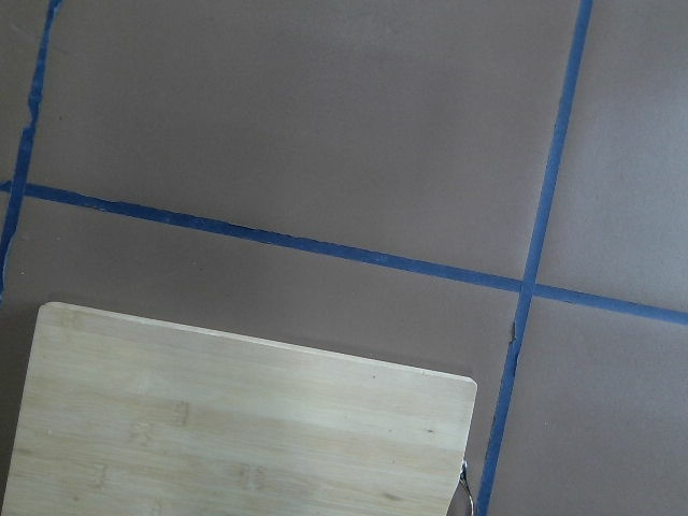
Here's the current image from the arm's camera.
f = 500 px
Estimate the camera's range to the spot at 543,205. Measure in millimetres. About 403 mm from the camera.
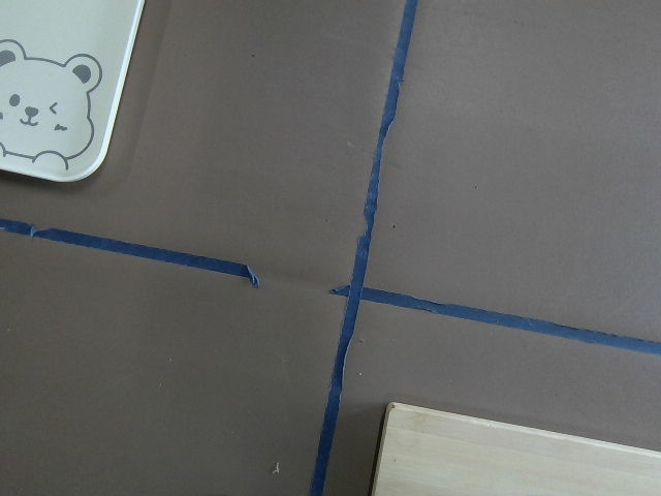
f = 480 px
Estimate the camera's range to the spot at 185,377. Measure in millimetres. About 385 mm from the camera.
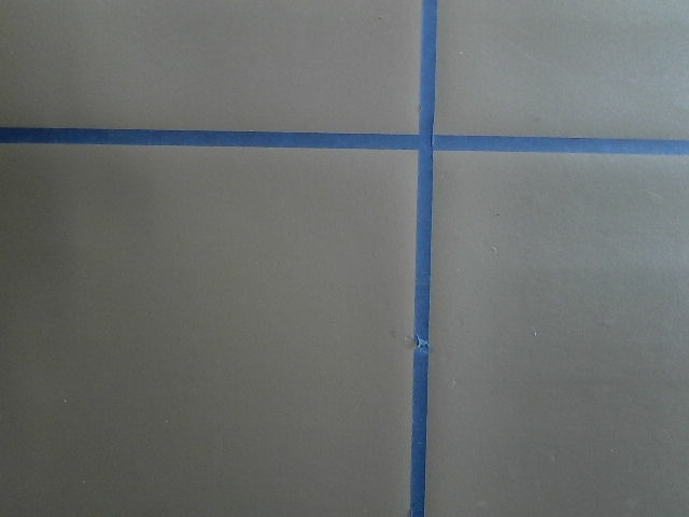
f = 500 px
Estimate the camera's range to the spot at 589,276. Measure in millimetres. About 337 mm from the camera.
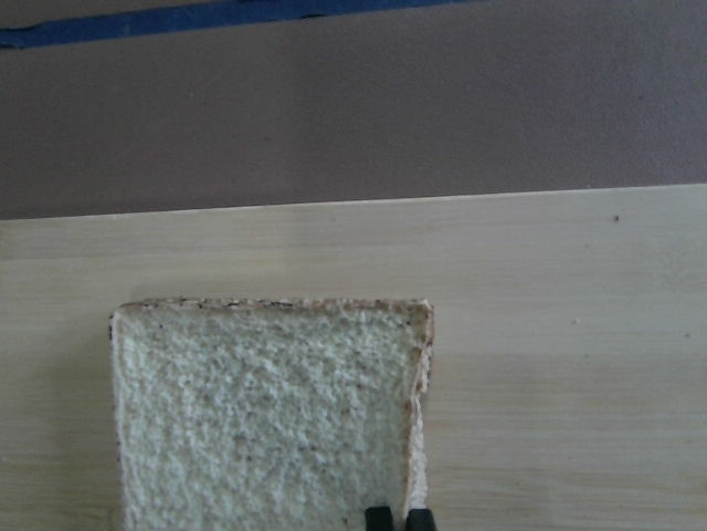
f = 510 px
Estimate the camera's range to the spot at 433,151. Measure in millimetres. About 191 mm from the camera.
